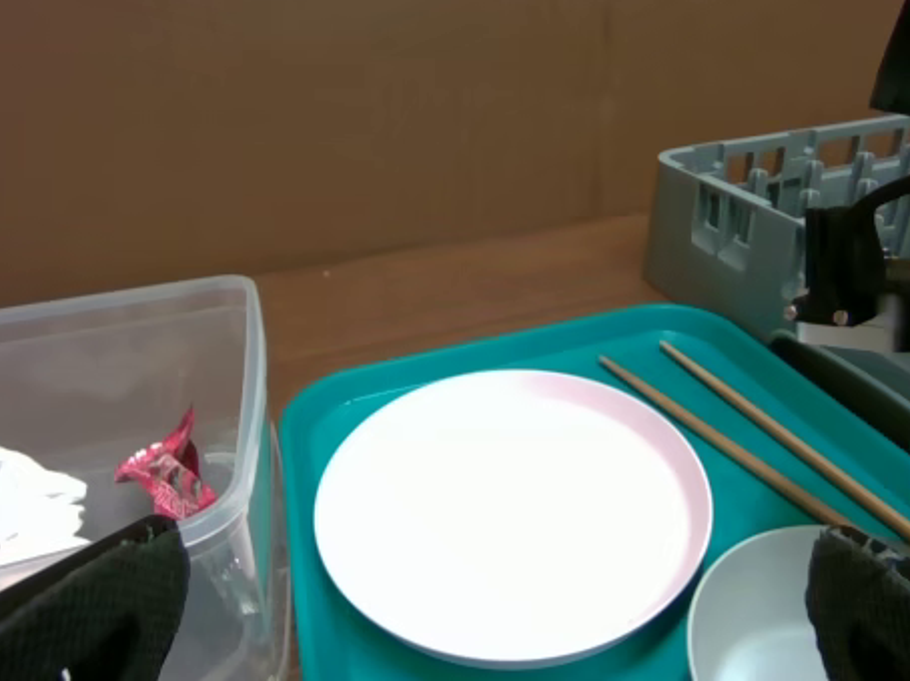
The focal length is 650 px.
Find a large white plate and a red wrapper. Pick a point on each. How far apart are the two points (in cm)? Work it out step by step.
Large white plate: pixel (514, 499), depth ≈ 32.4 cm
Red wrapper: pixel (163, 467), depth ≈ 28.0 cm
Gap across the image ≈ 15.5 cm
Depth gap = 32.4 - 28.0 = 4.4 cm
Distance = √(gap across the image² + depth gap²) = √(15.5² + 4.4²) = 16.1 cm
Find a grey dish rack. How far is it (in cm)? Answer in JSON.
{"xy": [728, 249], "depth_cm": 44.8}
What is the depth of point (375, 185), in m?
0.58
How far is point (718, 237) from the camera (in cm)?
45.7
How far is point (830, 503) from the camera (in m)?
0.32
